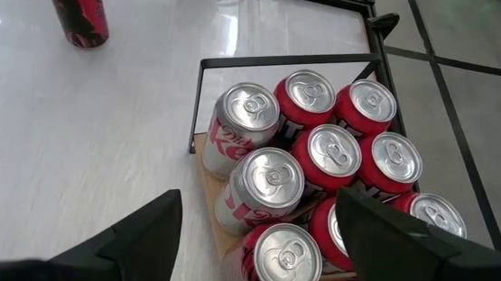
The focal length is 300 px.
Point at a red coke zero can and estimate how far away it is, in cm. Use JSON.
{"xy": [365, 108], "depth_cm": 30.2}
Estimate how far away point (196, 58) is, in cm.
51.4
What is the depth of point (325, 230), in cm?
24.4
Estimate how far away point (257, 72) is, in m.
0.327
